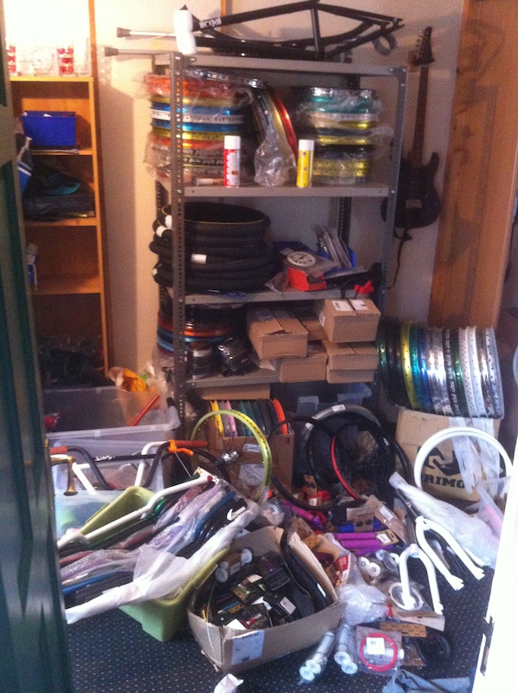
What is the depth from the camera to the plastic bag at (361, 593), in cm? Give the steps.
Opposite edges: (350, 554), (368, 623)
Actual size parallel to the image plane ≈ 25.0 cm
Size in pixels = √((368 − 350)² + (623 − 554)²) = 71 px
Focal length ≈ 700 px
Depth = focal length × actual size / size in pixels = 700 × 25.0 / 71 = 246.5 cm
